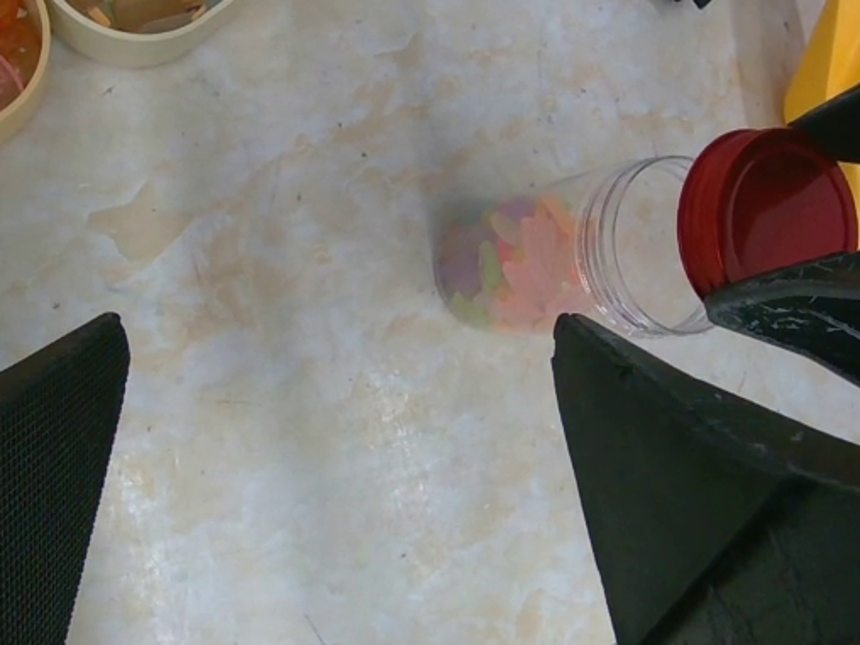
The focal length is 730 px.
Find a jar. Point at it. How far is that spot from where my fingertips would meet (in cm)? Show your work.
Where the fingertips would meet: at (340, 334), depth ≈ 14.9 cm
Jar: at (610, 248), depth ≈ 23.6 cm
Forward = object depth − fingertip depth = 23.6 − 14.9 = 8.7 cm
Right of the fingertips ≈ 8.7 cm
Down from the fingertips ≈ -1.6 cm
Distance = √(forward² + right² + down²) = √(8.7² + 8.7² + (-1.6)²) = 12.4 cm
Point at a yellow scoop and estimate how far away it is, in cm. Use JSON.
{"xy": [859, 34], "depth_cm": 40.3}
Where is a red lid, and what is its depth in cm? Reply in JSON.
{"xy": [764, 205], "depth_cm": 21.9}
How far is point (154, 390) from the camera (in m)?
0.297
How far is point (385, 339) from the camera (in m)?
0.333
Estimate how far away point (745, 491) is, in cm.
7.9
